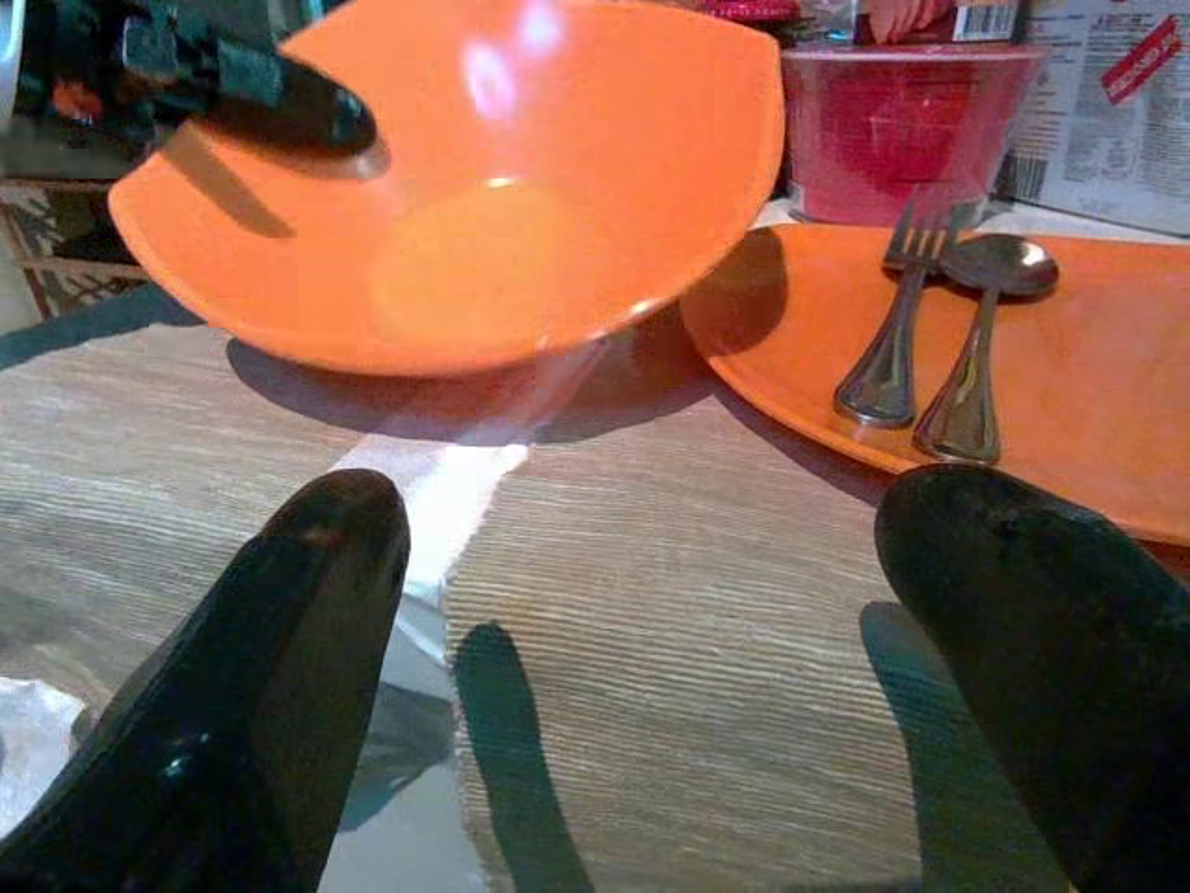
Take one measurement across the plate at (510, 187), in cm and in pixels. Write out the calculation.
Actual size ≈ 18.7 cm
Opposite edges: (116, 187), (770, 187)
Size in the image = 770 - 116 = 654 px
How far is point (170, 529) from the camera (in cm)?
16.1
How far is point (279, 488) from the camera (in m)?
0.172
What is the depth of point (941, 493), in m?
0.088
